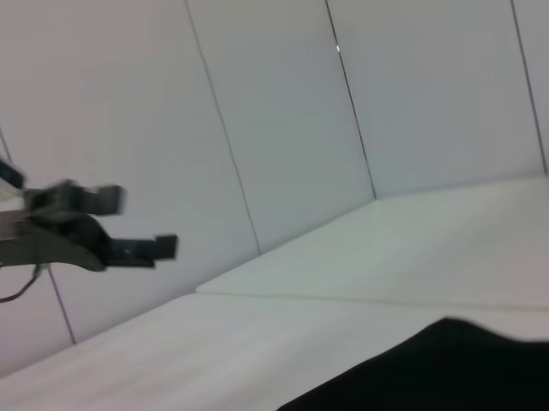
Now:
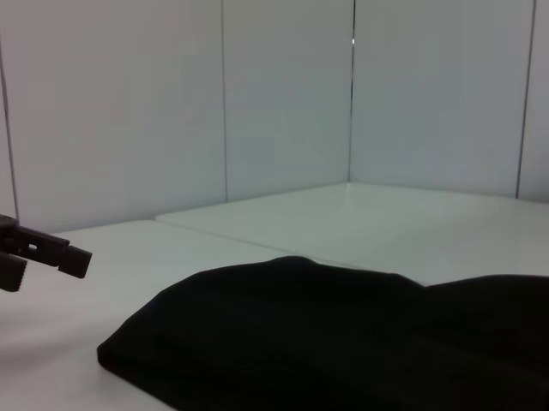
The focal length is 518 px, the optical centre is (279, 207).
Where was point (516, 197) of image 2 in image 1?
[544, 171]
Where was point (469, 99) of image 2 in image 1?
[468, 87]
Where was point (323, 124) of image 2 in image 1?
[333, 150]
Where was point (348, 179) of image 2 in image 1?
[374, 195]
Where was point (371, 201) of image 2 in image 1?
[398, 214]
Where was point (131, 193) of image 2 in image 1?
[167, 272]
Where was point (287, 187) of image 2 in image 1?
[315, 221]
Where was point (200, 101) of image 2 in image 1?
[208, 166]
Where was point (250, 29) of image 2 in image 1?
[237, 85]
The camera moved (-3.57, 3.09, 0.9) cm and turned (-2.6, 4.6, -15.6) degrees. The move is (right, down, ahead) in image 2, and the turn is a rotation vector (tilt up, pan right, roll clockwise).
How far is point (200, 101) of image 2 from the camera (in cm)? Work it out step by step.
In image 1: (208, 166)
Lens distortion: small
With the camera's turn undone = (208, 166) rotated by (2.6, -4.6, 15.6) degrees = (182, 118)
Parallax in x = 182 - 200 = -18 px
Pixels from centre = 182 - 279 = -97 px
Depth = (focal length · move right - pixels from centre · move ahead) / parallax = (518 · (-3.57) - (-97) · 0.9) / (-18) = (-1849.26 - (-87.3)) / (-18) = -1761.96 / (-18) = 97.9 cm
